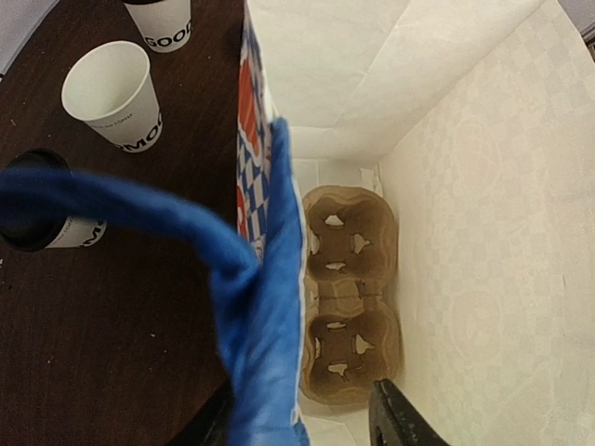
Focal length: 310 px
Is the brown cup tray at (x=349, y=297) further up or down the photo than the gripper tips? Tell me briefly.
In the photo, the brown cup tray at (x=349, y=297) appears further up.
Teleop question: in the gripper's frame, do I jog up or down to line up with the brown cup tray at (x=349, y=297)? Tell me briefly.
The gripper should go down.
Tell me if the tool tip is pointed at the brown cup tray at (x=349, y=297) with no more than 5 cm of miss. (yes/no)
No.
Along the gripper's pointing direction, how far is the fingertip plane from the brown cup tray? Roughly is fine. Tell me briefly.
That'd be 20 cm.
